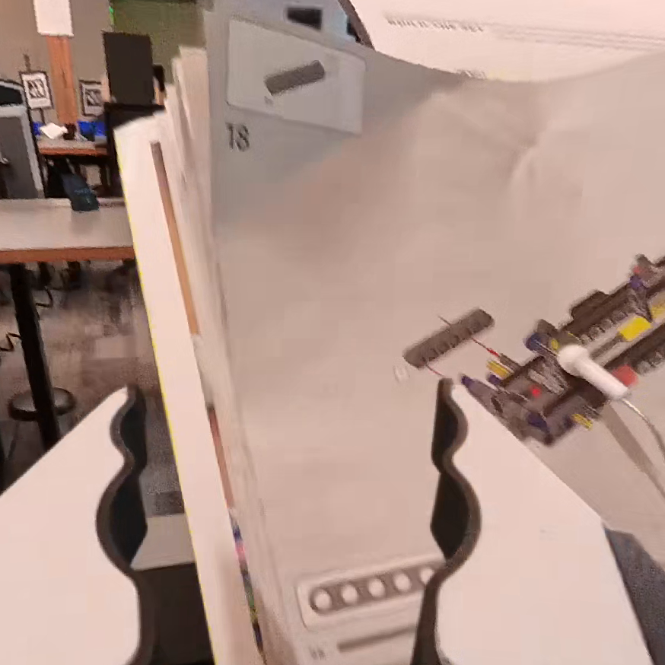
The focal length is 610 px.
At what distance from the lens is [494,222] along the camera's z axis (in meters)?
0.230

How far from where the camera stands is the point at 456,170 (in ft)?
0.766

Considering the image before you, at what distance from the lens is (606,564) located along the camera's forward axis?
0.082 metres

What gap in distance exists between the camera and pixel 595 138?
0.829 feet

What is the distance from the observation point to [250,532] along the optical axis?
163mm

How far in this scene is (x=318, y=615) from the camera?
0.510ft

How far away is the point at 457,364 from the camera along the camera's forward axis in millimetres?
205

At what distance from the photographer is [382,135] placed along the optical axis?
226 mm
